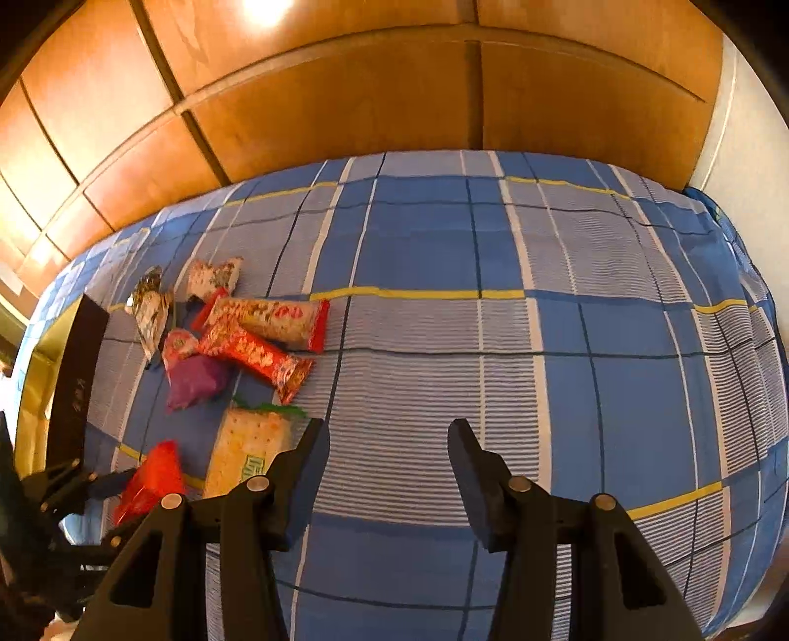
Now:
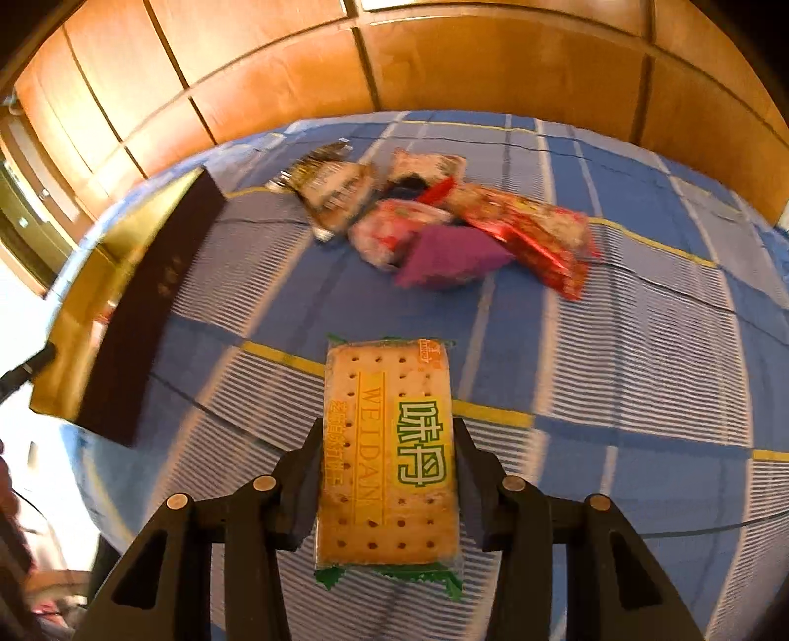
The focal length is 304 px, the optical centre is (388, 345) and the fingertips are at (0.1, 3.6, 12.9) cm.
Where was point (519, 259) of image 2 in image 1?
[244, 371]
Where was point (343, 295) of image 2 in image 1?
[160, 409]
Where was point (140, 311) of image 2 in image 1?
[66, 419]
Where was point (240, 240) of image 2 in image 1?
[114, 358]
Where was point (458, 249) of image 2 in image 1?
[186, 384]
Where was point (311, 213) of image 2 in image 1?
[143, 339]
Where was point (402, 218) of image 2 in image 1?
[175, 351]
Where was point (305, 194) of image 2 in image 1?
[137, 323]
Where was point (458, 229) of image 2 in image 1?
[193, 360]
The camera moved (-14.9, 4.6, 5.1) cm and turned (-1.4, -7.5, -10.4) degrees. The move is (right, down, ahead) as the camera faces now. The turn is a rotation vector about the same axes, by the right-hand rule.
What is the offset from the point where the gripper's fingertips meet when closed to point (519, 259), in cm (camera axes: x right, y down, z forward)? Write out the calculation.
Match in image 1: (244, 371)
Lens distortion: too large to triangulate
Depth by eye ~ 15.5 cm
Right of the camera ~ 7.4 cm
Down from the camera ~ -4.8 cm
From the fingertips = (right, down, depth) - fingertips = (7.4, -4.8, 15.5) - (0.1, 3.6, 12.9) = (7.3, -8.4, 2.6) cm
Between the fingers? no
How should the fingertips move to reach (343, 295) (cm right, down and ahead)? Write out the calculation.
Match in image 1: (160, 409)
Lens distortion: too large to triangulate
Depth by eye ~ 17.9 cm
Right of the camera = (x - centre x) * depth / focal length = (343 - 388) * 17.9 / 304 = -2.6 cm
Down from the camera = (y - centre y) * depth / focal length = (295 - 345) * 17.9 / 304 = -2.9 cm
From the fingertips = (right, down, depth) - fingertips = (-2.6, -2.9, 17.9) - (0.1, 3.6, 12.9) = (-2.7, -6.5, 5.0) cm
Between the fingers? no
